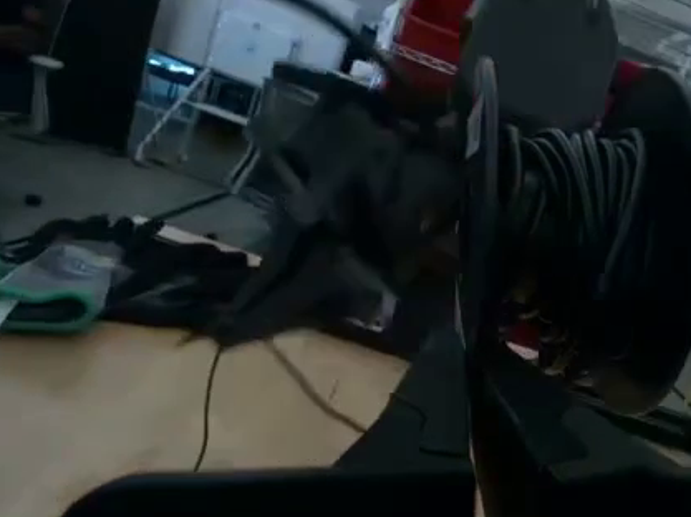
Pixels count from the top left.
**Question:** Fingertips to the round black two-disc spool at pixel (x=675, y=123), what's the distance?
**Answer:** About 6.0 cm.

